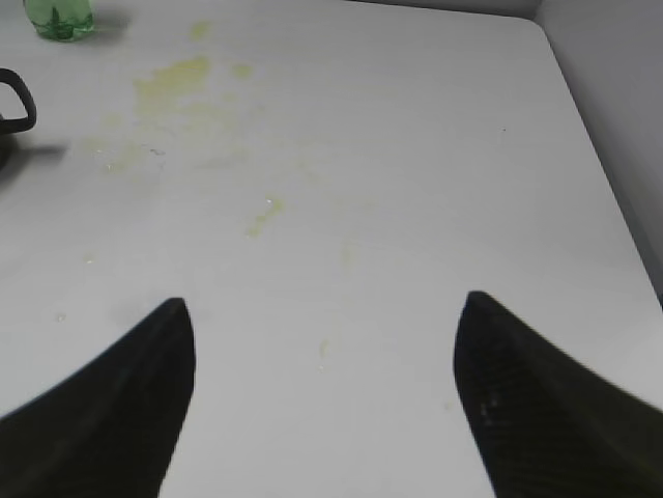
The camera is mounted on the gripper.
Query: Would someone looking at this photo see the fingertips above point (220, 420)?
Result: Yes
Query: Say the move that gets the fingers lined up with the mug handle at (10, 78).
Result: Left 22.9 centimetres, up 1.9 centimetres
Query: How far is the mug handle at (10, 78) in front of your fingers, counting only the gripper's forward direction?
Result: 29.7 centimetres
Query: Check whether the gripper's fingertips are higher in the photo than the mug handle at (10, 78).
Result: No
